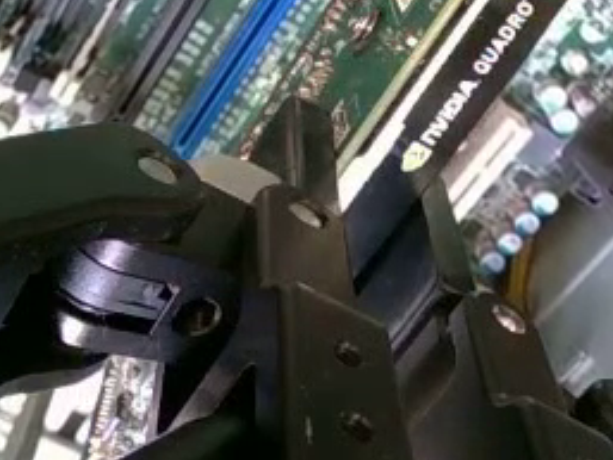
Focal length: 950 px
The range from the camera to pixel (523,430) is 0.099 m.
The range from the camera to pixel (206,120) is 0.290 m.
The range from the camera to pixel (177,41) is 0.279 m.
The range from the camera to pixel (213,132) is 0.296 m.
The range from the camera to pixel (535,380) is 0.118 m.
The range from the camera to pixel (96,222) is 0.098 m.
